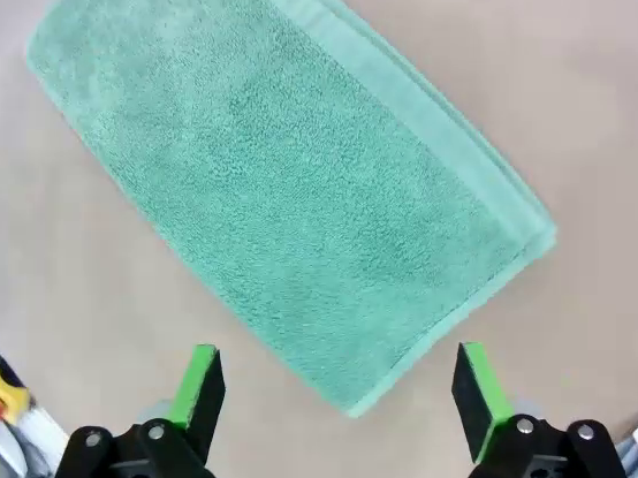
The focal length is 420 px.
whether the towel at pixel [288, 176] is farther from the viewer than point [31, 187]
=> No.
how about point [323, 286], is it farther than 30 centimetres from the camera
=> No.
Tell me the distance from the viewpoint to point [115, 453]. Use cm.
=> About 8.5 centimetres.
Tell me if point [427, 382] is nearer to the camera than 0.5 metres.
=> Yes.
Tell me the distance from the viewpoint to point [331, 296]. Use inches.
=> It's roughly 9.5 inches from the lens.
